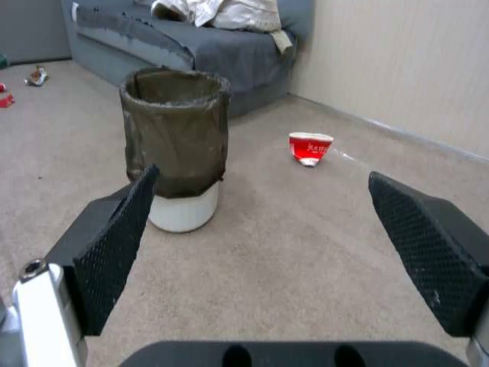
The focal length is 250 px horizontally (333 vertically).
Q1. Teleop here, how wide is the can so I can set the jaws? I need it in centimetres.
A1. 23.6 cm

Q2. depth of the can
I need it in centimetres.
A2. 51.9 cm

